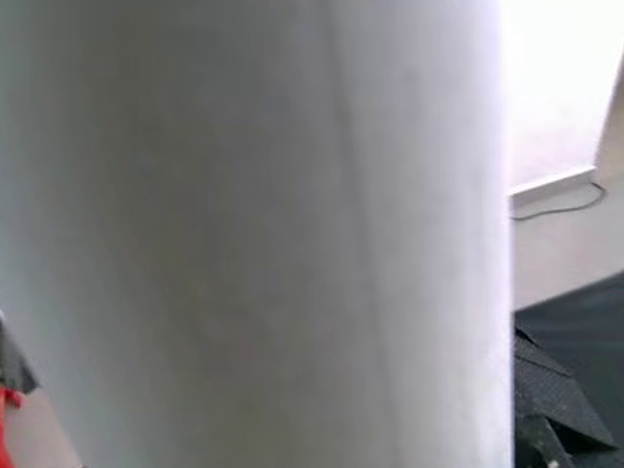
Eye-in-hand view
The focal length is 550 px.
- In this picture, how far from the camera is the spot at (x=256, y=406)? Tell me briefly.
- Its depth is about 5.3 cm.
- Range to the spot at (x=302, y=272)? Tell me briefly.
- It's about 4.9 cm away.
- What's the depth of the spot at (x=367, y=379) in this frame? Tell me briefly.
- Close to 5.4 cm.
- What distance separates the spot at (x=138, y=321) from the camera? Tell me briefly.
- It's roughly 4.9 cm from the lens.
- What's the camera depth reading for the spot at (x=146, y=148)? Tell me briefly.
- 4.2 cm or so.
